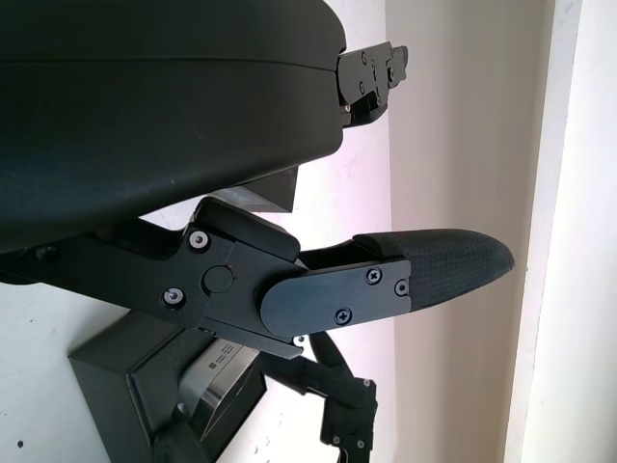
Operator: How far away does pixel (32,417) sit from the point where this was shot, in millimeters? Number only.
Robot: 127
Operator: dist pixel (36,313) to pixel (17,294), in millimeters? Number only.
Robot: 9
Operator: What's the camera depth reading for pixel (36,313), in millimeters? Number only.
Robot: 125
Operator: How far is pixel (32,417) away from pixel (40,343), in millimeters? Number only.
Robot: 25
